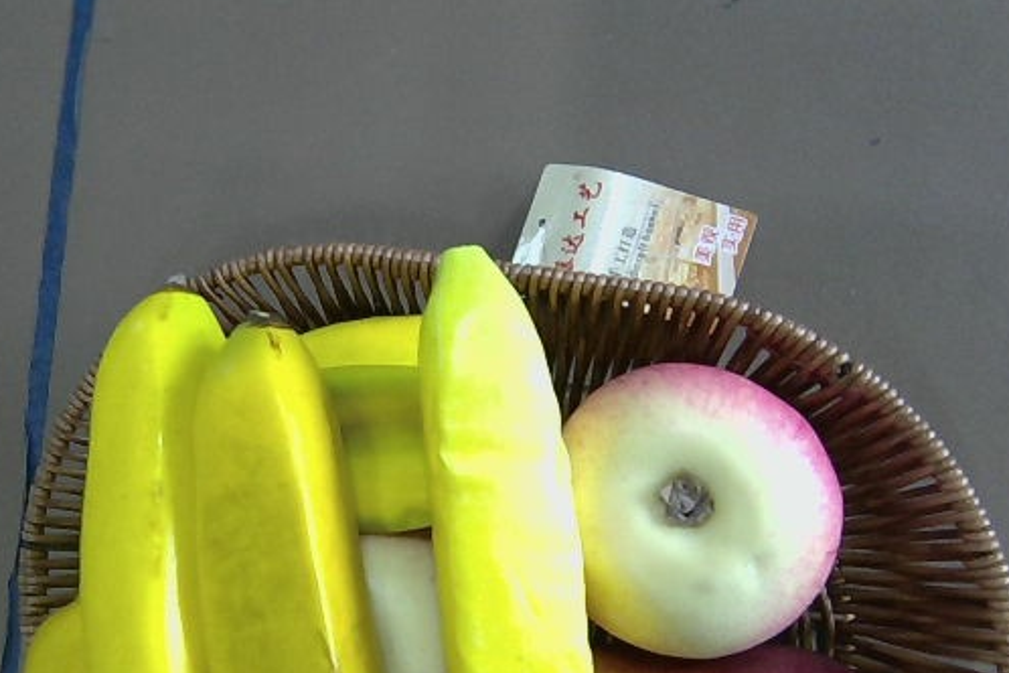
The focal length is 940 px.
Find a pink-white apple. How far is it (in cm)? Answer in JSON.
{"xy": [704, 483], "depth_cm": 23.5}
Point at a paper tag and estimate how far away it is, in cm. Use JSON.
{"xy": [596, 219], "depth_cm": 30.8}
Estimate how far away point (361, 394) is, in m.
0.264
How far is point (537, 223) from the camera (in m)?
0.317
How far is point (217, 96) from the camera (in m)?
0.353
